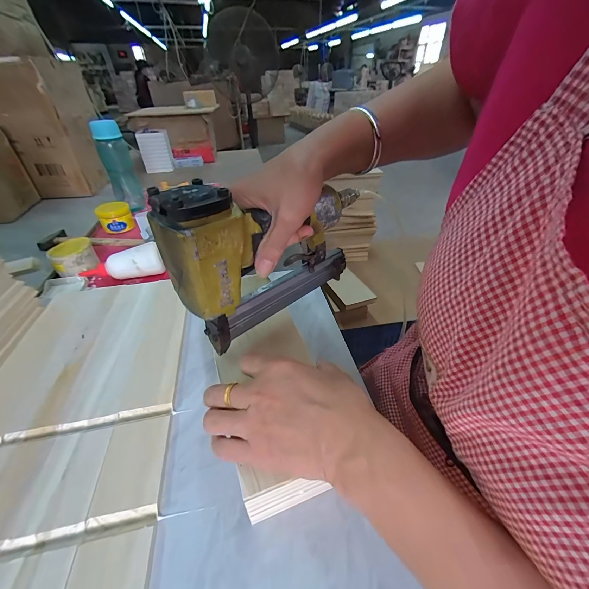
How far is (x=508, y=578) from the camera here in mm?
141

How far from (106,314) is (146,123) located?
3.699ft

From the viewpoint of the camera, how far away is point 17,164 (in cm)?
84.6

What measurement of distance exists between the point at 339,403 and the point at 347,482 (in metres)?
0.048

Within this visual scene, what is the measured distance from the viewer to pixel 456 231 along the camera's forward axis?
205 millimetres

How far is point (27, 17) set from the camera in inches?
43.87

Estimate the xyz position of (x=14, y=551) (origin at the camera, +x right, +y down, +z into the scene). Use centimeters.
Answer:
(-22.7, 20.8, 23.0)

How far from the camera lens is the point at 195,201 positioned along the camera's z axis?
0.646 feet

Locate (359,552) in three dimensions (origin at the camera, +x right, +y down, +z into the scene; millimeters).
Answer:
(51, 206, 226)

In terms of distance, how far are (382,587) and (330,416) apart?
5.45 inches

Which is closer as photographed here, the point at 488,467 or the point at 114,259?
the point at 488,467

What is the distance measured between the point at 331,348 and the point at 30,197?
1.071 metres

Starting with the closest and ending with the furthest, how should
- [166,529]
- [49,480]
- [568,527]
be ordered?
[568,527], [166,529], [49,480]

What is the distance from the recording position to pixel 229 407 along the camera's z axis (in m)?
0.235

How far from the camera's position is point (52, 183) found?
0.918 m

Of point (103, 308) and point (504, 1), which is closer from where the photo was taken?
point (504, 1)

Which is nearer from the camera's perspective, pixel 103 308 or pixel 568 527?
pixel 568 527

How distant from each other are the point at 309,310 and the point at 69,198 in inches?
39.45

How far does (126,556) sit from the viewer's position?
0.226 meters

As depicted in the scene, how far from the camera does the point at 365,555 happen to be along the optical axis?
8.83 inches

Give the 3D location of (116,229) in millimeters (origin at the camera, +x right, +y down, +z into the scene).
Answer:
(-471, -172, 751)

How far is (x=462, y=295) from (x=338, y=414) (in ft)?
0.370

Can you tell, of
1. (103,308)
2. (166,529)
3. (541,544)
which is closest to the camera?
(541,544)
